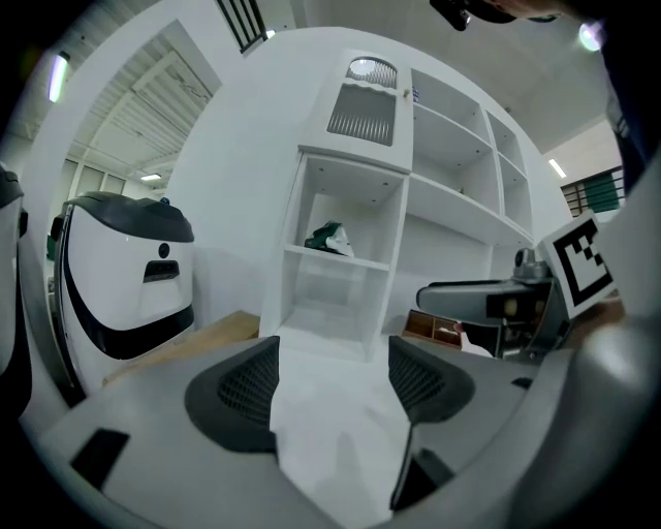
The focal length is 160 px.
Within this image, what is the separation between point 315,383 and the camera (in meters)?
0.252

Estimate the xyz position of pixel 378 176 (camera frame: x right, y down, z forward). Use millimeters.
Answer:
(122, -234, 373)

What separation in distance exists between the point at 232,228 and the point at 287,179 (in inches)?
14.16

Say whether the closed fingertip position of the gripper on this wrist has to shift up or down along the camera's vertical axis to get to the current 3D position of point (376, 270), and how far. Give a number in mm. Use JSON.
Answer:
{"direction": "up", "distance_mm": 36}

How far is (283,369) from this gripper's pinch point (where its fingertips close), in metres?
0.251

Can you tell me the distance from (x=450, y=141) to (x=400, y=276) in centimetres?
61.5

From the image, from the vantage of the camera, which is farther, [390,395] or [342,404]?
[390,395]

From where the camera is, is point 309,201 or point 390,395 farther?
point 309,201

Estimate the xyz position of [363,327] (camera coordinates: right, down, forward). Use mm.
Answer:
(95, 197, 464)

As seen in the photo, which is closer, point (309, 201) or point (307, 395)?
point (307, 395)

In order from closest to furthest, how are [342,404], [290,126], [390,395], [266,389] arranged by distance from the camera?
[266,389], [342,404], [390,395], [290,126]

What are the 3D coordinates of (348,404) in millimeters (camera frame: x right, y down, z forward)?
(27, 241, 214)

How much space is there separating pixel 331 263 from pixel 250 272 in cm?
38.0

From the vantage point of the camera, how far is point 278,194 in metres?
0.672

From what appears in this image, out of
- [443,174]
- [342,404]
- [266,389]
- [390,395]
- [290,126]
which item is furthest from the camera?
[290,126]

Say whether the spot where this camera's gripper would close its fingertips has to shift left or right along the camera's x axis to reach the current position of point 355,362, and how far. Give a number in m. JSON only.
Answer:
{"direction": "right", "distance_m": 0.049}

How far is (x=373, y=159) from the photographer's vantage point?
33.8 cm

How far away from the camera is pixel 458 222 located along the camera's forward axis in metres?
0.525

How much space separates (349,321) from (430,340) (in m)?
0.294

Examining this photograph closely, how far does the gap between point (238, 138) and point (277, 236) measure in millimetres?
856

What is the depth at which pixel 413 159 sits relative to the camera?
23.31 inches

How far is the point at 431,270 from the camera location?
63.4 cm

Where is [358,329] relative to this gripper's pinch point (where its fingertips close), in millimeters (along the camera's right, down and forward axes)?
(82, 169, 398)

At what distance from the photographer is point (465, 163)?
1.700 feet

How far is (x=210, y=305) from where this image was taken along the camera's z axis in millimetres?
691

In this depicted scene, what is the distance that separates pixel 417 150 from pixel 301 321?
872 millimetres

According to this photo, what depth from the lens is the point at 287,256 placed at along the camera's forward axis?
393mm
